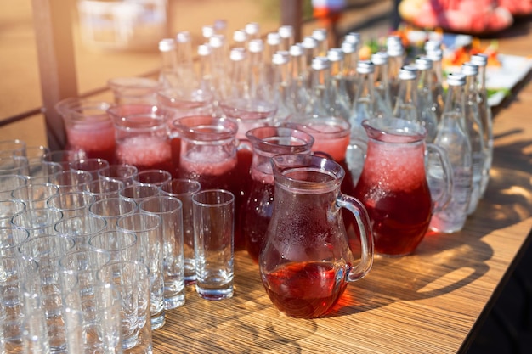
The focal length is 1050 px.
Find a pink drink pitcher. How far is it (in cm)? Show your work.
Position in the image: (311, 237)
Edge pixels: (311, 317), (313, 155)
Size in pixels = √((313 − 311)² + (317 − 155)²) = 162 px
Physical size ≈ 20.7 cm
Distance = focal length × physical size / size in pixels = 1050 × 20.7 / 162 = 134.2 cm
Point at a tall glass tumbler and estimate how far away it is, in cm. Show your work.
Position in the image: (149, 257)
Edge pixels: (139, 212), (163, 324)
Size in pixels = √((163 − 139)² + (324 − 212)²) = 115 px
Physical size ≈ 14.5 cm
Distance = focal length × physical size / size in pixels = 1050 × 14.5 / 115 = 132.4 cm
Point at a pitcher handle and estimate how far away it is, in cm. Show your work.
Position in the image: (363, 233)
Edge pixels: (353, 197), (365, 274)
Size in pixels = √((365 − 353)² + (274 − 197)²) = 78 px
Physical size ≈ 10.1 cm
Distance = focal length × physical size / size in pixels = 1050 × 10.1 / 78 = 136.0 cm
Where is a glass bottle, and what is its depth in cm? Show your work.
Position in the image: (455, 156)
Edge pixels: (451, 233), (456, 73)
Size in pixels = √((456 − 451)² + (233 − 73)²) = 160 px
Physical size ≈ 25.3 cm
Distance = focal length × physical size / size in pixels = 1050 × 25.3 / 160 = 166.0 cm
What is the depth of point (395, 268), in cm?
151.5
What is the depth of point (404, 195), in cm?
150.3
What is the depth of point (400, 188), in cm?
150.1
